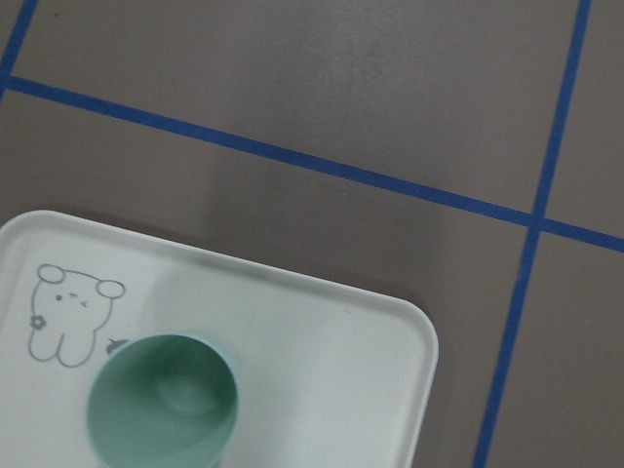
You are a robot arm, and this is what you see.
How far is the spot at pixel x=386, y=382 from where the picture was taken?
32cm
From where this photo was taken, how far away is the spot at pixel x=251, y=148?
33cm
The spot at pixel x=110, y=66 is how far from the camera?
33cm
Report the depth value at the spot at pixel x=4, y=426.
30cm
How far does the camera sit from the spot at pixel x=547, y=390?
32cm
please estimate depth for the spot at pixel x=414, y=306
31cm
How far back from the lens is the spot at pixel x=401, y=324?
32cm
